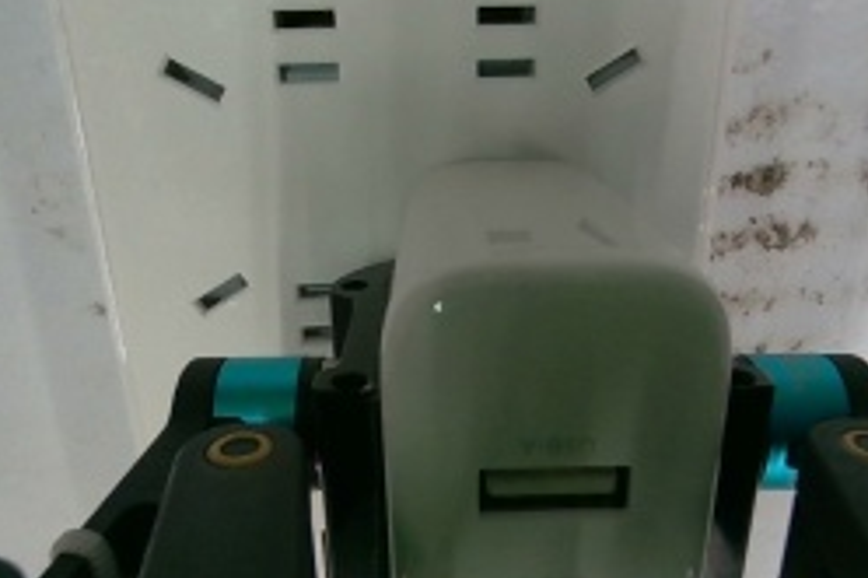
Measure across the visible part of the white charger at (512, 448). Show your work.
Actual size ≈ 3.1 cm
Edges: (386, 448), (715, 448)
Size in the image = 715 − 386 = 329 px
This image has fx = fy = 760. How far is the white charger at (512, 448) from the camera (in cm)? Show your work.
Distance = focal length × actual size ÷ size in the image = 760 × 3.1 ÷ 329 = 7.2 cm
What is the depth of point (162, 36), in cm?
9.3
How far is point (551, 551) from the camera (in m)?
0.075
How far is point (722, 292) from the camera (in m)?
0.143
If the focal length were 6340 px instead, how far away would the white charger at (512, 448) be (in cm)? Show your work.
Distance = focal length × actual size ÷ size in the image = 6340 × 3.1 ÷ 329 = 59.7 cm
